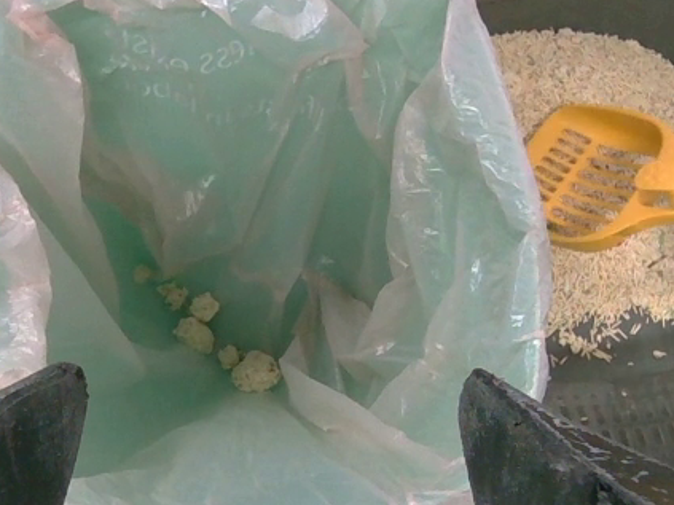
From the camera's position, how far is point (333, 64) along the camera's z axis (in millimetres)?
293

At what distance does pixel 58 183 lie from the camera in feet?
0.922

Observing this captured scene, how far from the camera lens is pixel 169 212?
1.279ft

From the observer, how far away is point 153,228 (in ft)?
1.320

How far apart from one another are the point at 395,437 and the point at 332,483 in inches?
1.85

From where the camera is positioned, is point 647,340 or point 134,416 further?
point 647,340

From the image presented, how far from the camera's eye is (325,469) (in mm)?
230

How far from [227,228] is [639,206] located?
24.6 centimetres

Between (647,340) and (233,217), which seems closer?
(233,217)

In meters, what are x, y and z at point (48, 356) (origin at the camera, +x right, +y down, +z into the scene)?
(-0.104, 0.037, 0.240)

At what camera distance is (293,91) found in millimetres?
308

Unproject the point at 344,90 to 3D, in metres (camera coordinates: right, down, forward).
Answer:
(0.003, -0.070, 0.305)

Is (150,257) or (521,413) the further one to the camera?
(150,257)

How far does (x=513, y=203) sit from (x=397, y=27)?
0.282 feet

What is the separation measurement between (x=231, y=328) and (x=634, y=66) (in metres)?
0.358

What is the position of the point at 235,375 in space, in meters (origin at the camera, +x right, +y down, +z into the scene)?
(-0.068, 0.082, 0.451)

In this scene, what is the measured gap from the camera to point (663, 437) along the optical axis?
410 mm

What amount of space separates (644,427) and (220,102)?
30.8 centimetres

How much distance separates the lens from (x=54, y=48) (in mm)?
257

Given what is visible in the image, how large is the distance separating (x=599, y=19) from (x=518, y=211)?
0.363 metres

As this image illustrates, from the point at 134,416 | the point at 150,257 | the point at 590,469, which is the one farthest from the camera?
the point at 150,257

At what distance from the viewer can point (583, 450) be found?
3.82 inches

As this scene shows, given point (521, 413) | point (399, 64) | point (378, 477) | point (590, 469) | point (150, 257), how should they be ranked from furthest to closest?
point (150, 257) > point (399, 64) > point (378, 477) > point (521, 413) > point (590, 469)
